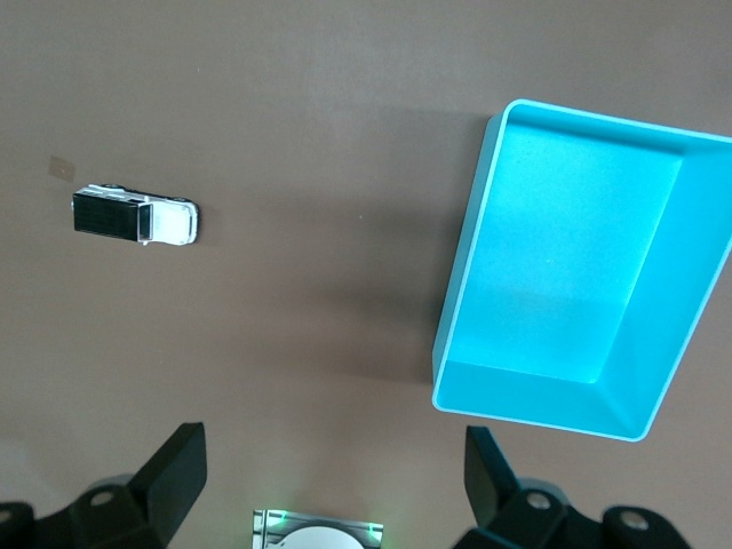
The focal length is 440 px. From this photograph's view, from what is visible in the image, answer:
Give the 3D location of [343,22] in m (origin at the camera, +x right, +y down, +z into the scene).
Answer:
(-0.026, -0.262, 0.454)

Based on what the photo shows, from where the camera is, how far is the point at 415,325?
21.83 inches

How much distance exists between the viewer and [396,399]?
588 mm

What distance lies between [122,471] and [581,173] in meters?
0.737

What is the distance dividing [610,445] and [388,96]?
53.9 cm

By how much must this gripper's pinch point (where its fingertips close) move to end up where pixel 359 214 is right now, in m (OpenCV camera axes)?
(0.000, -0.132, 0.351)

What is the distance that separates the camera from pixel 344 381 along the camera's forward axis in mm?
583

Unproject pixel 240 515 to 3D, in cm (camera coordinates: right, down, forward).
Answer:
(-19.3, 35.9, 66.0)

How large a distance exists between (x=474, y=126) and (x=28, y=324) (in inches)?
24.11

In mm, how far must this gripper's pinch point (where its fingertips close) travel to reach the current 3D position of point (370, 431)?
468

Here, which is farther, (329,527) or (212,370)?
(329,527)

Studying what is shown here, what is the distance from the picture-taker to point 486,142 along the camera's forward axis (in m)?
0.459

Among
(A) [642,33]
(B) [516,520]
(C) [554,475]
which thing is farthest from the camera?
(C) [554,475]

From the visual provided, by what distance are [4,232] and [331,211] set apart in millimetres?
404

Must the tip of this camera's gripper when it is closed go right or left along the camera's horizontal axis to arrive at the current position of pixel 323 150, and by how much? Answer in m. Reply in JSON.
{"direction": "left", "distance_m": 0.040}

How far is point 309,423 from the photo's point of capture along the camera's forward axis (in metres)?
0.605

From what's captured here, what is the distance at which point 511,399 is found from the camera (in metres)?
0.511

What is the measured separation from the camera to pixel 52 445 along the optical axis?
24.93 inches

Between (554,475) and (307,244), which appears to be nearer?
(307,244)

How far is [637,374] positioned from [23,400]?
797 mm

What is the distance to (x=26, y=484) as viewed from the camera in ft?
2.155

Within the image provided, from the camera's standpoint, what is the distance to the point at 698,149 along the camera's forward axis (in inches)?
17.27

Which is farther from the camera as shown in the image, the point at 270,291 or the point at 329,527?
the point at 329,527

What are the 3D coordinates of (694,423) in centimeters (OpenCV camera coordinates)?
(43.4, 19.6, 58.3)

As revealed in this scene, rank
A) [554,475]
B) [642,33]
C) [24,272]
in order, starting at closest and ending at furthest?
[642,33], [24,272], [554,475]

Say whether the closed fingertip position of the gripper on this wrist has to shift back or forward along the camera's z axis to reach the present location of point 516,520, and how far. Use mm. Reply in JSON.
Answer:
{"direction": "back", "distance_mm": 66}

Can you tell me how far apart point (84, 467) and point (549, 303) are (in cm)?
69.3
